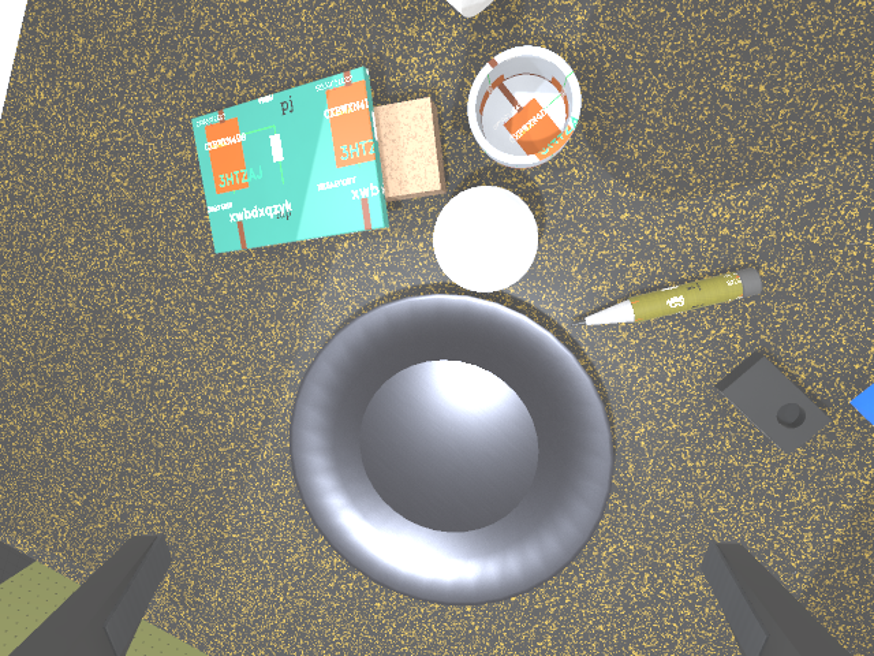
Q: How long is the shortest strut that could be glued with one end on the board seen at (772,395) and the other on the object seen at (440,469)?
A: 8cm
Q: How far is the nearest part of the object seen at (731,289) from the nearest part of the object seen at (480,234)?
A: 5cm
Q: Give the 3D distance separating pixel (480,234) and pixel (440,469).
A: 19cm
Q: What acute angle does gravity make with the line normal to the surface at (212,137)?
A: 14 degrees
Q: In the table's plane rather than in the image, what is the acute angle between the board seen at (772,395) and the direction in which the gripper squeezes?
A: 42 degrees
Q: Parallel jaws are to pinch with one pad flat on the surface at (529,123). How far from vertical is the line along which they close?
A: 0 degrees
